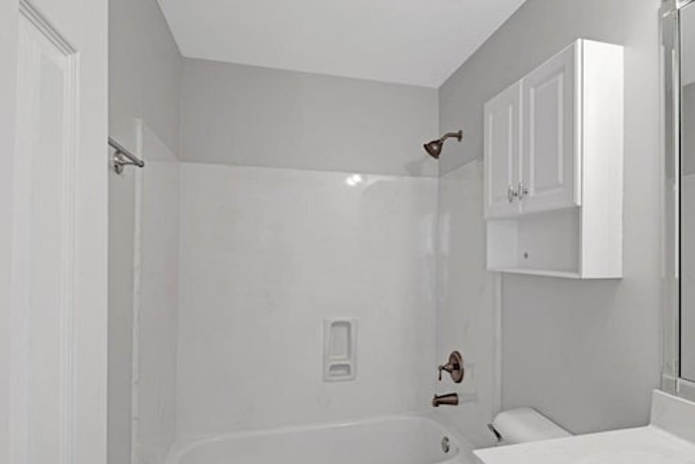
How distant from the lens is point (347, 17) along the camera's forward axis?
2079 millimetres

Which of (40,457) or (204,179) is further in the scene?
(204,179)

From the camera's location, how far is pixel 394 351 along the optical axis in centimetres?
269

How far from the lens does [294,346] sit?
8.47ft

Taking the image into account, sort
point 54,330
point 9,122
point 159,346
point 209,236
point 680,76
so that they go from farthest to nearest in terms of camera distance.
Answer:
point 209,236
point 159,346
point 680,76
point 54,330
point 9,122

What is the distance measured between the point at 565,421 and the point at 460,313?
944mm

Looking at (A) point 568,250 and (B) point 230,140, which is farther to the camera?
(B) point 230,140

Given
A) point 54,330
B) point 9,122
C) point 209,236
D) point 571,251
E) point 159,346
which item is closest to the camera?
point 9,122

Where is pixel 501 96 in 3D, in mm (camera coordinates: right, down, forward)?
(600, -521, 1686)

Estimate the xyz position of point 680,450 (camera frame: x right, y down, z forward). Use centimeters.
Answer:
(80, 53, 97)

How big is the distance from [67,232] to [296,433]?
2178 mm

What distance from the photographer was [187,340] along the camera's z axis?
2.45 m

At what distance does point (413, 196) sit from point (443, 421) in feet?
4.54

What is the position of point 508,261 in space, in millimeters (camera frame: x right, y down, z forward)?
(704, 132, 1853)

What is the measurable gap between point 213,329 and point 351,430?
39.3 inches

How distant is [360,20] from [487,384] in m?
1.82

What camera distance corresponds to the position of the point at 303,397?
8.42 feet

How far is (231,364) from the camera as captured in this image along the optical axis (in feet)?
8.20

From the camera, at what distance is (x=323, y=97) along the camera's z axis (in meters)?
2.71

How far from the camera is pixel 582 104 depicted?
127 centimetres

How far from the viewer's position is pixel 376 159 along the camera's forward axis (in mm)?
2768

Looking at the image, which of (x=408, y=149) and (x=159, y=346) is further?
(x=408, y=149)

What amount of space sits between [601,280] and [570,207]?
0.28 m
